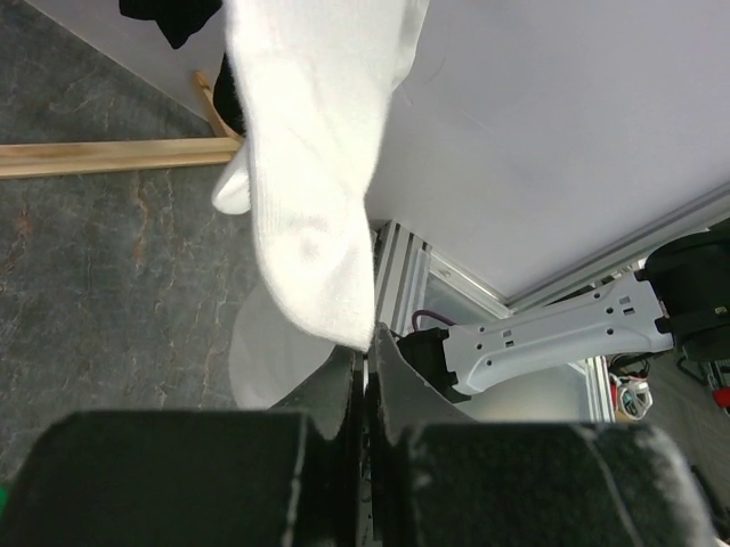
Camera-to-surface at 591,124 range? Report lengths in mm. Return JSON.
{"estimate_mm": 566}
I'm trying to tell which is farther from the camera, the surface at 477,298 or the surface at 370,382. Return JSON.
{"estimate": "surface at 477,298"}
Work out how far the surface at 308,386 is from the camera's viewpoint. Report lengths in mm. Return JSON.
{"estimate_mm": 90}
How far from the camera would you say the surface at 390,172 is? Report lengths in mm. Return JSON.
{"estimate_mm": 685}
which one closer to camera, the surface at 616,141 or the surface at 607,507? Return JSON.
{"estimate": "surface at 607,507"}
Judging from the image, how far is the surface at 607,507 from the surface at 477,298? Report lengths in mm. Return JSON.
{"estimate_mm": 793}
